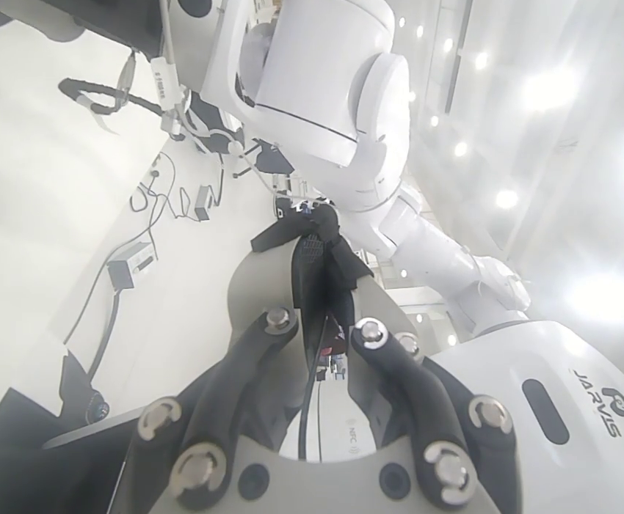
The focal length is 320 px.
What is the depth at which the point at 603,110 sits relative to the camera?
309.9cm

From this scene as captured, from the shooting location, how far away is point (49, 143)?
30.9 centimetres

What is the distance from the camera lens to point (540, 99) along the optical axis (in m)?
3.76

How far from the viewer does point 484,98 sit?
4.62 m

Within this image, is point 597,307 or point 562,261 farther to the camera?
point 562,261

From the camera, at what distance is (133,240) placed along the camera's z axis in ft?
5.36

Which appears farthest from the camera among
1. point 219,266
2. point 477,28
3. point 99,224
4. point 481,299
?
point 477,28

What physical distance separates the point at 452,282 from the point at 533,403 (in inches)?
8.16

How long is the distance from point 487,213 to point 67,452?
528.5 centimetres

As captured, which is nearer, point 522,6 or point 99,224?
point 99,224

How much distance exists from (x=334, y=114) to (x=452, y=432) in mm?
180

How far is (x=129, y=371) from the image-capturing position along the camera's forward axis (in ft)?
4.95

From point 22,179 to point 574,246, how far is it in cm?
453.1

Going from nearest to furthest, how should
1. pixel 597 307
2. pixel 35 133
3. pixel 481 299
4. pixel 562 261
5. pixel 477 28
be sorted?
pixel 35 133 → pixel 481 299 → pixel 597 307 → pixel 562 261 → pixel 477 28

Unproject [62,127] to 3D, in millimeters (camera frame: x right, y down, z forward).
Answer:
(-235, -124, 325)

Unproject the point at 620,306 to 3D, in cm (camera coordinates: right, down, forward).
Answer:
(304.7, 49.0, 303.1)

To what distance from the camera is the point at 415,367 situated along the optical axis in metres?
0.08

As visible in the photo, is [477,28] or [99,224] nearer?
[99,224]

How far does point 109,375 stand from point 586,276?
4.30 m

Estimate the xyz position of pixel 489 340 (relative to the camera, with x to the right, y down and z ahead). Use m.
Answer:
(0.256, 0.120, 0.456)

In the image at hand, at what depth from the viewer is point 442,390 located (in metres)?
0.08

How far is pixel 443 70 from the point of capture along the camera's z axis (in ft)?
17.71

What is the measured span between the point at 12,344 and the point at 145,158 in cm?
29.3
